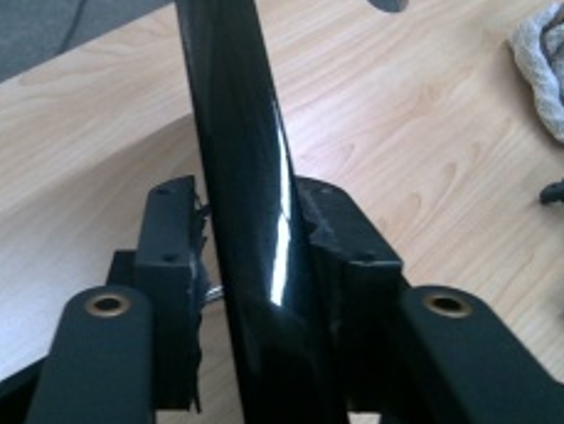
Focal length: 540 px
Operator: Give me the depth of the surface at column 247, row 85.
Robot: Depth: 9.8 centimeters.
Operator: How far are the surface at column 282, row 203 and the surface at column 444, row 129 from each other?
Robot: My estimate is 42.5 centimeters.
Operator: Depth reading at the surface at column 538, row 385?
Robot: Roughly 6.6 centimeters.
Operator: What depth does the camera see the surface at column 515, row 43 at?
Robot: Depth: 51.6 centimeters.
Operator: The surface at column 13, row 131 or the surface at column 444, row 129: which one is farther away from the camera?
Robot: The surface at column 444, row 129, I'd say.
Operator: Tell me which of the surface at column 358, row 67 and the surface at column 282, row 203 is more distant from the lens.
Robot: The surface at column 358, row 67 is further away.
Operator: Measure how far the surface at column 358, row 67 and the surface at column 515, row 43 are from each other.
Robot: My estimate is 14.6 centimeters.
